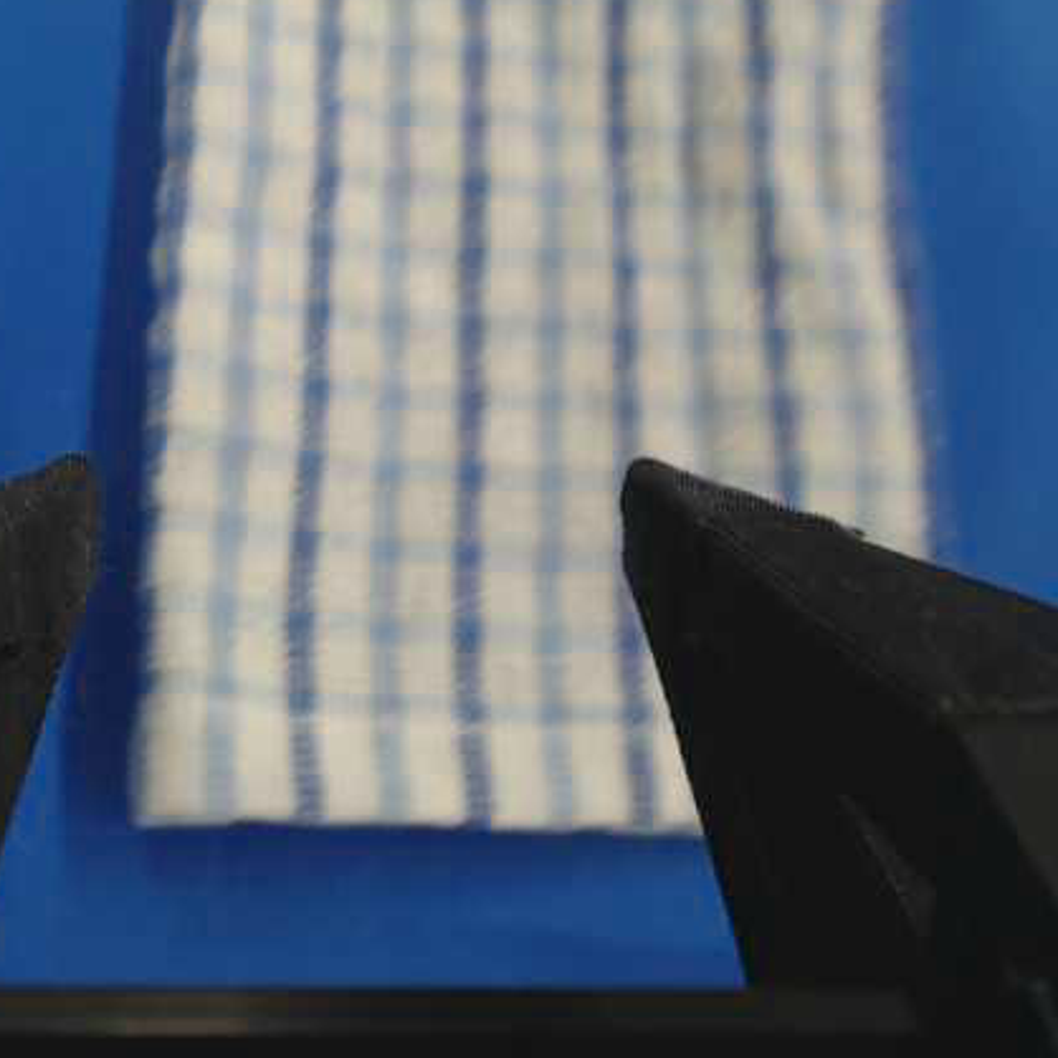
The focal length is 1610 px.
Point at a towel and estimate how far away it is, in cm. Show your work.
Pixel: (525, 211)
Edge pixels: (152, 328), (909, 340)
Apparent size = sqrt((909 - 152)**2 + (340 - 328)**2) = 757 px
Physical size ~ 13.7 cm
Depth = focal length * physical size / apparent size = 1610 * 13.7 / 757 = 29.1 cm
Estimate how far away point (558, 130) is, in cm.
29.6
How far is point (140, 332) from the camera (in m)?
0.28
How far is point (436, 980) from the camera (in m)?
0.25
